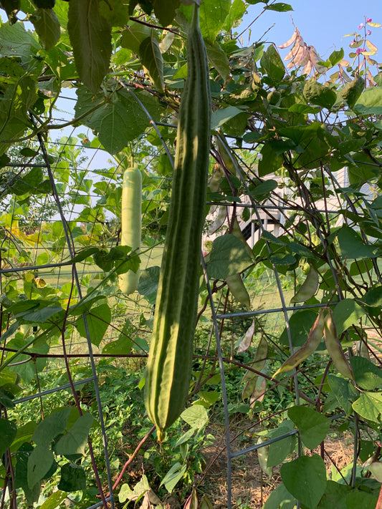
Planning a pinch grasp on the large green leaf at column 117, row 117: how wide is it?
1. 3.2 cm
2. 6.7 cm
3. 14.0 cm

3. 14.0 cm

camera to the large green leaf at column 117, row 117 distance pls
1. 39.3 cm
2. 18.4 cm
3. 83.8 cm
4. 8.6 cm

3. 83.8 cm

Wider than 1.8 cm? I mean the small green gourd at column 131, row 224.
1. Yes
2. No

1. Yes

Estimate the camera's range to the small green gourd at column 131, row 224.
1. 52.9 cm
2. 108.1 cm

2. 108.1 cm

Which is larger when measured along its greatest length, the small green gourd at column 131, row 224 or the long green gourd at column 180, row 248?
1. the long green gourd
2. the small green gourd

1. the long green gourd

